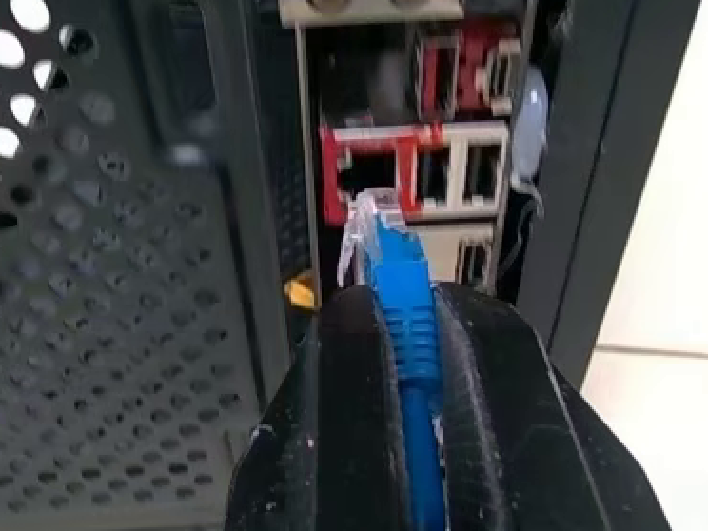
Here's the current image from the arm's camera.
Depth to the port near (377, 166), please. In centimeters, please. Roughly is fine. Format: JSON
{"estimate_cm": 13}
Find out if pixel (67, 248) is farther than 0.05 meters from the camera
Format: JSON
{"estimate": true}
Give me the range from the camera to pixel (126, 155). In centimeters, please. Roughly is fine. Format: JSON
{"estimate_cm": 12}
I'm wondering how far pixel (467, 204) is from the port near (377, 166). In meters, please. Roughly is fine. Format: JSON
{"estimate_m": 0.02}
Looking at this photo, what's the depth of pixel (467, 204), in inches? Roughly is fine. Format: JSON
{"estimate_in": 5}
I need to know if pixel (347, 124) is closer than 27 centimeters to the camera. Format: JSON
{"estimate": true}
